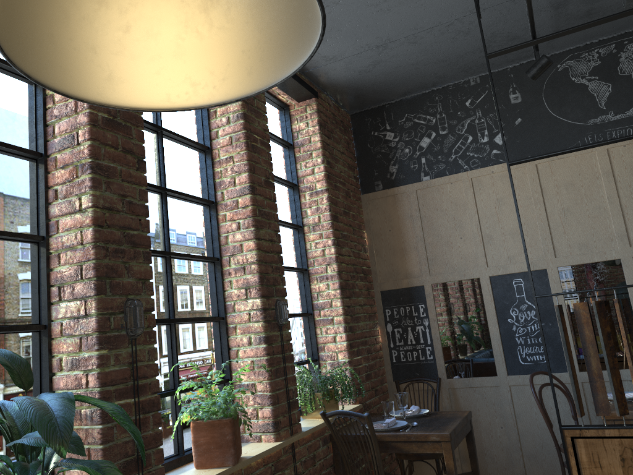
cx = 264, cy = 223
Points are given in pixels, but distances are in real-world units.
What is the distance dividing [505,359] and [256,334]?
228 cm

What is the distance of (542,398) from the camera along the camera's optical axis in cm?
372

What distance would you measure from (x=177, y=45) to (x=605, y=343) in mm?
2317

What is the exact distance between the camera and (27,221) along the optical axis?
2119 millimetres

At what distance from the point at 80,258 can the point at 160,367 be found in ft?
2.74

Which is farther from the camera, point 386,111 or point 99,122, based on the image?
point 386,111

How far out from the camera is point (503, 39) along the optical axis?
13.2ft

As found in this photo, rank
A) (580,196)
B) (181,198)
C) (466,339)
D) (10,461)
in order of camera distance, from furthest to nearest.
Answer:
(466,339) → (580,196) → (181,198) → (10,461)

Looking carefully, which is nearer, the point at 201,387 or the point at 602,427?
the point at 602,427

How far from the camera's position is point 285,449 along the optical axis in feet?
9.63

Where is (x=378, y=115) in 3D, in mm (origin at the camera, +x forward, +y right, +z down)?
(4986, 1039, -989)

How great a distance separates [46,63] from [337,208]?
350 cm

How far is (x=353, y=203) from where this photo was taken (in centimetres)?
472

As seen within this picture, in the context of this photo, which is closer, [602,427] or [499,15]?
[602,427]

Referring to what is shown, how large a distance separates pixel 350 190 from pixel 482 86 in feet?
4.54

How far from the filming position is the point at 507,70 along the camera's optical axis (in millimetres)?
4480

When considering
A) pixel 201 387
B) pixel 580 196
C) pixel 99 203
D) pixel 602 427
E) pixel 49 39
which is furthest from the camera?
pixel 580 196

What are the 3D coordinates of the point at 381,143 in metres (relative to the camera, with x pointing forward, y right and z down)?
(4.93, 1.06, -0.72)

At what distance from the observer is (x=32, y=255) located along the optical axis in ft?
6.92

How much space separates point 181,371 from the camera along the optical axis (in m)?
2.76

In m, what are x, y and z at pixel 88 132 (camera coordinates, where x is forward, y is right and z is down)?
(2.11, -0.68, -0.35)

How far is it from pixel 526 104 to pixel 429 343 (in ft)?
6.85

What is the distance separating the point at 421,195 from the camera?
184 inches
